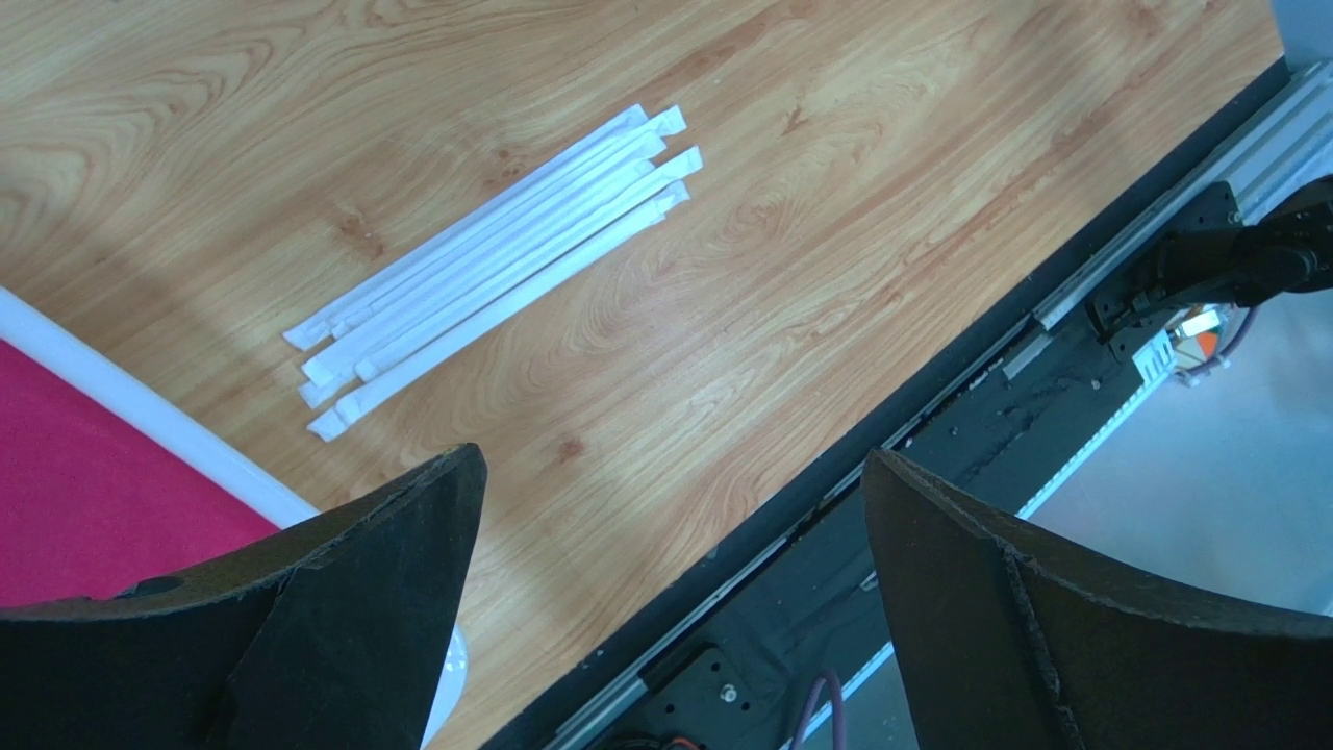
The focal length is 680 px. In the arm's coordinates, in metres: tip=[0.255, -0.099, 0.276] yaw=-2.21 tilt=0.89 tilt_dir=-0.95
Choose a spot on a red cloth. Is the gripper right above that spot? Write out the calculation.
Red cloth: pixel (118, 517)
Spot straight below the gripper: (518, 393)
Gap right in the picture ~ -0.168 m
Gap up in the picture ~ -0.041 m
Picture right, in the arm's axes = (cos(yaw), sin(yaw)) = (cos(-2.21), sin(-2.21)) = (-0.597, -0.803)
Picture up, in the arm's axes = (-sin(yaw), cos(yaw)) = (0.803, -0.597)
Move = gap right * picture right + gap up * picture up = -0.168 * (-0.597, -0.803) + (-0.041) * (0.803, -0.597) = (0.067, 0.159) m
Goal = tip + move = (0.255, -0.099) + (0.067, 0.159) = (0.322, 0.060) m
Distance to move = sqrt(0.067**2 + 0.159**2) = 0.173 m
Lined up (within 0.02 m)? 0.173 >= 0.02, so no
